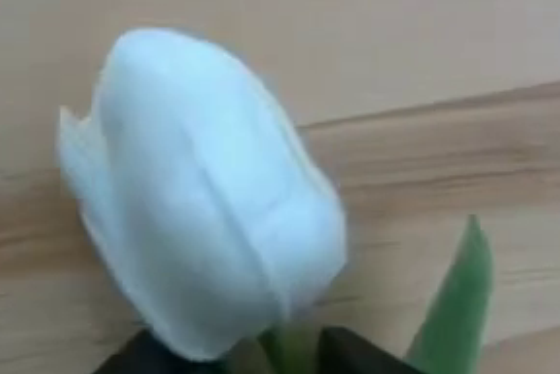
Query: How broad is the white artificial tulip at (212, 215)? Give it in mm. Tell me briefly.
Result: About 34 mm, judging by the image.
